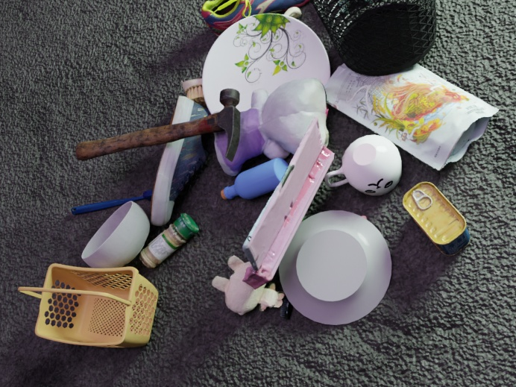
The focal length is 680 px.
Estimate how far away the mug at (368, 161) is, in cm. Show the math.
Opposite edges: (327, 173), (401, 173)
Actual size ≈ 11.5 cm
Size in the image = 401 - 327 = 74 px
Distance = focal length × actual size / size in the image = 680 × 11.5 / 74 = 105.7 cm
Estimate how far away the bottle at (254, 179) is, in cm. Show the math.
Opposite edges: (221, 195), (287, 168)
Actual size ≈ 12.0 cm
Size in the image = √((287 - 221)² + (195 - 168)²) = 71 px
Distance = focal length × actual size / size in the image = 680 × 12.0 / 71 = 114.9 cm
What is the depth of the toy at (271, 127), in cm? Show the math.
Opposite edges: (214, 144), (326, 106)
Actual size ≈ 19.7 cm
Size in the image = √((326 - 214)² + (144 - 106)²) = 118 px
Distance = focal length × actual size / size in the image = 680 × 19.7 / 118 = 113.5 cm
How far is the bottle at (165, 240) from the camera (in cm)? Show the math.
Opposite edges: (142, 263), (194, 219)
Actual size ≈ 11.6 cm
Size in the image = √((194 - 142)² + (263 - 219)²) = 68 px
Distance = focal length × actual size / size in the image = 680 × 11.6 / 68 = 116.0 cm
